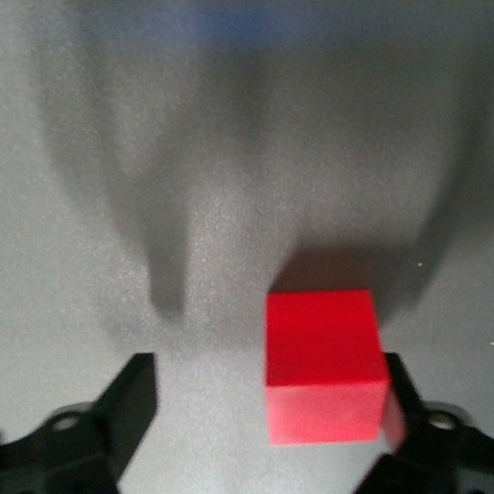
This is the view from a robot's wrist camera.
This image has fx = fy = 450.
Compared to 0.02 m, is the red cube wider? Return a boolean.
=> True
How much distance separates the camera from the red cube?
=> Somewhere near 0.128 m.
